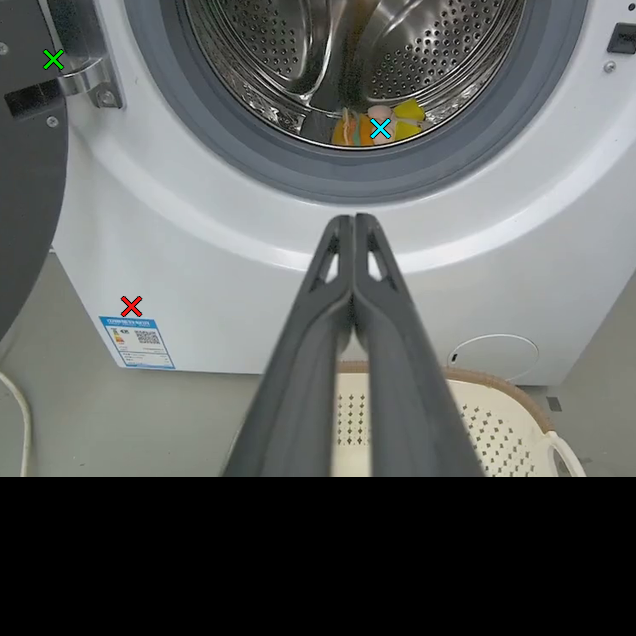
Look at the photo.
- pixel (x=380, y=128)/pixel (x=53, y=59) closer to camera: pixel (x=53, y=59)
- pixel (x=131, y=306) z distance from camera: 517 millimetres
